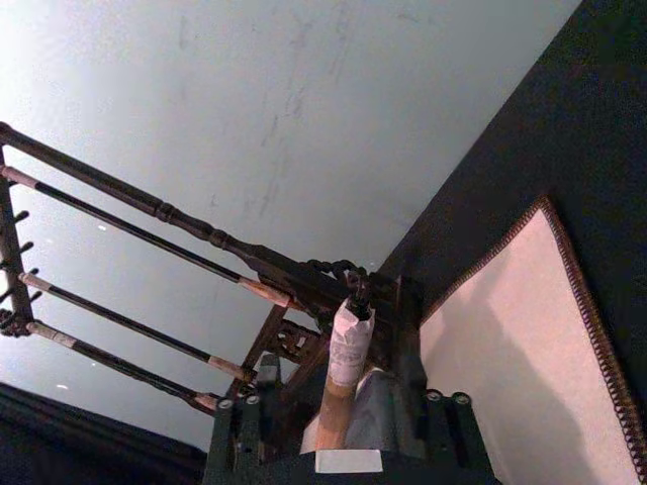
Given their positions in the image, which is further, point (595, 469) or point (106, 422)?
point (106, 422)

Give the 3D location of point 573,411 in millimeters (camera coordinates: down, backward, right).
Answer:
(62, -145, 93)

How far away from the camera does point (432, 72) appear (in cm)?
33.9

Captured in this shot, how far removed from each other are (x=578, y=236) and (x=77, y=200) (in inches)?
12.05

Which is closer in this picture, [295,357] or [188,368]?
[295,357]

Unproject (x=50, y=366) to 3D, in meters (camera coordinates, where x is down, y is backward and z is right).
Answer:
(0.279, -0.890, -0.612)

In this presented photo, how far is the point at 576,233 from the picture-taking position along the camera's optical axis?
188 mm

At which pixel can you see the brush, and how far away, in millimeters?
(349, 345), 141 millimeters

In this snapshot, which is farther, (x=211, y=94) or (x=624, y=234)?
(x=211, y=94)

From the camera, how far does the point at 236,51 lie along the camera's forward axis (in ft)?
1.197

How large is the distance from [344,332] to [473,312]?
4.95 inches

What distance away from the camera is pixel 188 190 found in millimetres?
483

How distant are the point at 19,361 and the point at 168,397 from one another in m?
0.366

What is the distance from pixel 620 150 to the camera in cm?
18.5

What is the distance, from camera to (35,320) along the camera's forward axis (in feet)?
1.362

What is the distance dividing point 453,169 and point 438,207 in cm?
4.2

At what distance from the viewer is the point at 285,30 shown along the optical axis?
344 millimetres

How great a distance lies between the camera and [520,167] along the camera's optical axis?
0.873ft
